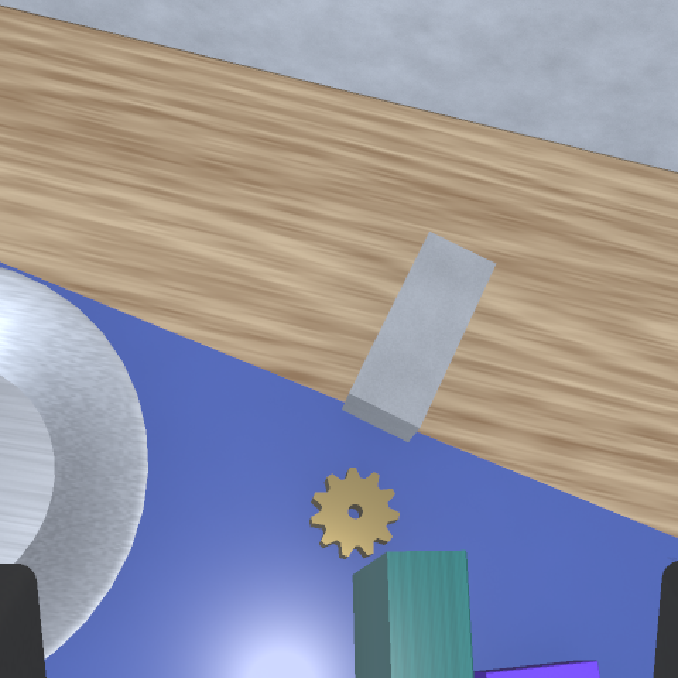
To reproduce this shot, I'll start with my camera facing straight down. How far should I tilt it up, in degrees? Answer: 18
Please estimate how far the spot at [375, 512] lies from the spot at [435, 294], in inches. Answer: 3
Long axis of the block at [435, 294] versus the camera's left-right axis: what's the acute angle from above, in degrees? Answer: 64
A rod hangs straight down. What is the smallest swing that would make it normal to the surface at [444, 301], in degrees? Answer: 0
